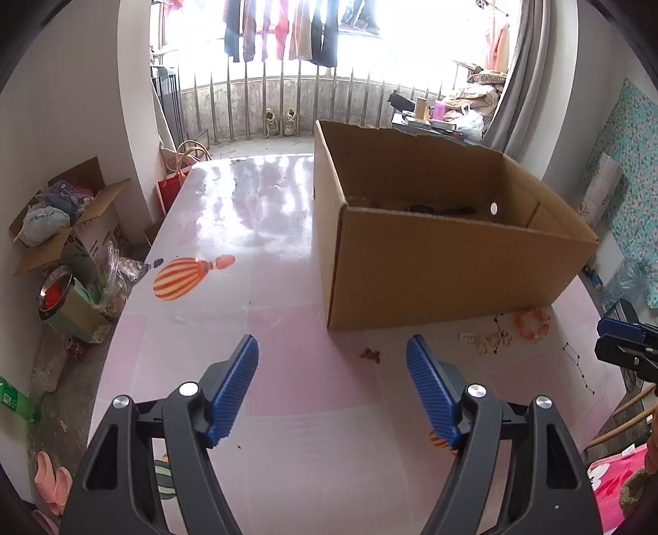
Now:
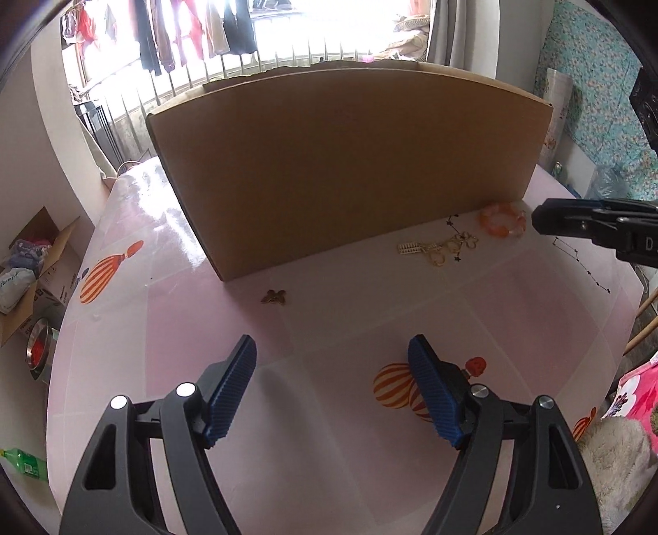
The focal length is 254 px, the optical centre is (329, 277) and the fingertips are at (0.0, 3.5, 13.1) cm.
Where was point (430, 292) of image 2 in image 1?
[473, 374]
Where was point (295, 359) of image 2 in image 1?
[382, 405]
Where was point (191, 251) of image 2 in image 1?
[292, 288]
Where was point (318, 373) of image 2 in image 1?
[396, 418]
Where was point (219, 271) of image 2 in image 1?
[330, 323]
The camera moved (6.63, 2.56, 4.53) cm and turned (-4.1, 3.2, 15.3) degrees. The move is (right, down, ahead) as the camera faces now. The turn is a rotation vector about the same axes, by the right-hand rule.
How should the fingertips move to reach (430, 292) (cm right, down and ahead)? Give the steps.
Same point in image 1: (473, 374)
Lens distortion: too large to triangulate
Depth ≈ 14.0 cm
Right of the camera ≈ 5.9 cm
Down from the camera ≈ 0.9 cm
Offset = (right, down, depth) - fingertips = (5.9, 0.9, 14.0) - (0.0, 3.5, 13.1) = (5.9, -2.6, 0.9) cm
Between the fingers? no
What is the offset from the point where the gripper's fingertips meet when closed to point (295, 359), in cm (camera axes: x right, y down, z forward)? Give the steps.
Same point in image 1: (382, 405)
Lens distortion: too large to triangulate
Depth ≈ 12.2 cm
Right of the camera ≈ -1.7 cm
Down from the camera ≈ 4.1 cm
Offset = (right, down, depth) - fingertips = (-1.7, 4.1, 12.2) - (0.0, 3.5, 13.1) = (-1.7, 0.6, -0.9) cm
Between the fingers? yes
